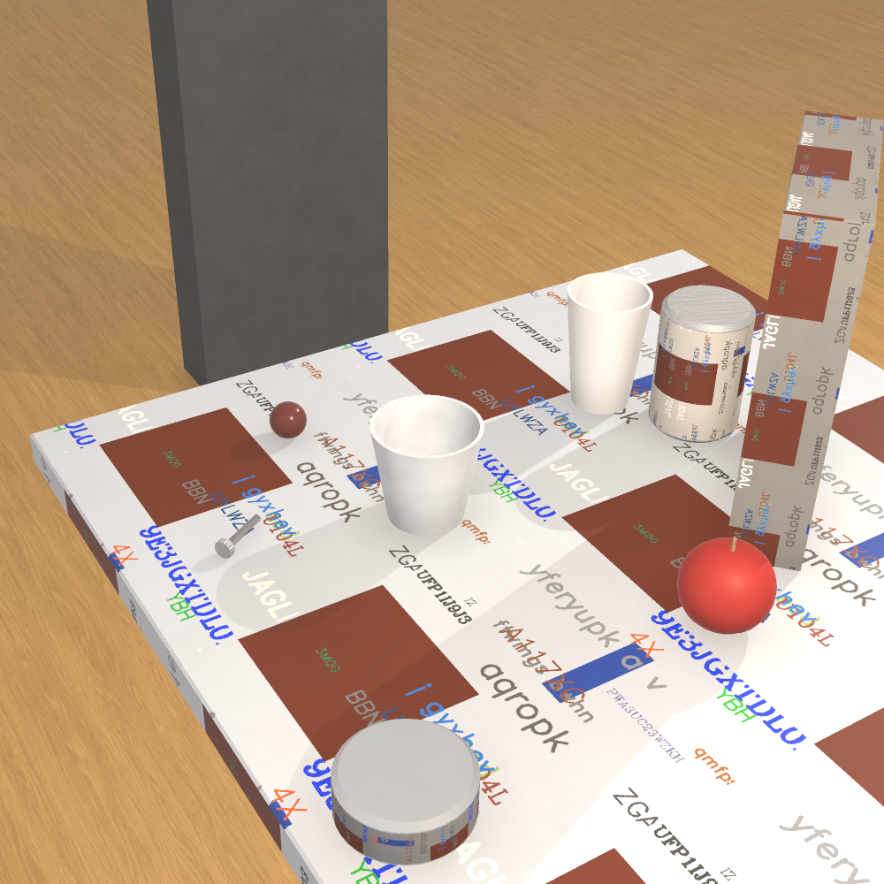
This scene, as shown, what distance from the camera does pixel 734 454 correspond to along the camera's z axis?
1.097m

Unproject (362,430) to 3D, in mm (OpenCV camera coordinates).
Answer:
(-65, -9, 1115)

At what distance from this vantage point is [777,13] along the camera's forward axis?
15.289 feet

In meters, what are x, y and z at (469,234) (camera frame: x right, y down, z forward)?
(0.065, -0.485, 3.178)

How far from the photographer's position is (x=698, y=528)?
101.6 cm

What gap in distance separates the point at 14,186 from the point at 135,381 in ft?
3.338

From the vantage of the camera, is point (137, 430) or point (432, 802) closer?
point (432, 802)

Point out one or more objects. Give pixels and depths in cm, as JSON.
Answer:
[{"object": "box", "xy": [806, 331], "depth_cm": 87.3}, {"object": "ball", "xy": [287, 420], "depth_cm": 108.4}]

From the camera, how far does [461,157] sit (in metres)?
3.559

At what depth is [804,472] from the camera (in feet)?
3.050

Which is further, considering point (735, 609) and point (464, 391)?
point (464, 391)

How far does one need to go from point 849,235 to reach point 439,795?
1.362 ft

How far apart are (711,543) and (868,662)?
0.129 metres

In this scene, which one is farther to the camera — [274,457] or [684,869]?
[274,457]

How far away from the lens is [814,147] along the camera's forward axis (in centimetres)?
92.3

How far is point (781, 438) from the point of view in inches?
36.25

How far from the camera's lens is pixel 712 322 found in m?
1.052

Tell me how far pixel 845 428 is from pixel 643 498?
0.208 metres
